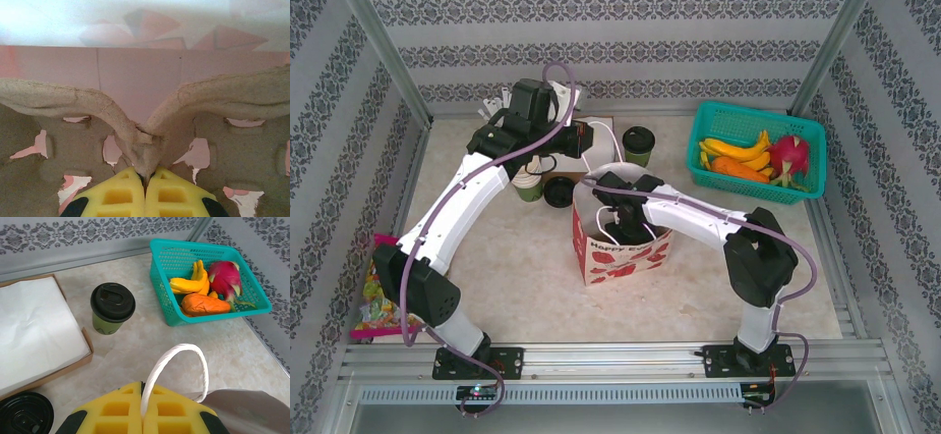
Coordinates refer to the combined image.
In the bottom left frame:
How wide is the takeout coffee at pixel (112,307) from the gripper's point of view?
I'd put it at 84 mm.

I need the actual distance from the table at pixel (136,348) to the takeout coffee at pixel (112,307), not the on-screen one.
The distance is about 150 mm.

